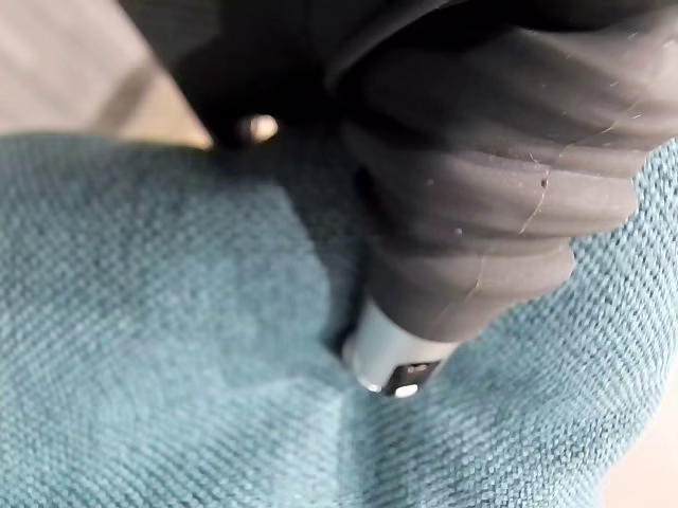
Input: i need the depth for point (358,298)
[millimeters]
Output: It's about 89 millimeters away.
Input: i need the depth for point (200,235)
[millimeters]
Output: It's about 79 millimeters away.
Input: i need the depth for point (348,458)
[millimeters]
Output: It's about 96 millimeters away.
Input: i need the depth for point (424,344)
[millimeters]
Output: It's about 71 millimeters away.
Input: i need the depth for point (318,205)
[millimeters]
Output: It's about 81 millimeters away.
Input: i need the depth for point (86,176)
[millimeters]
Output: It's about 78 millimeters away.
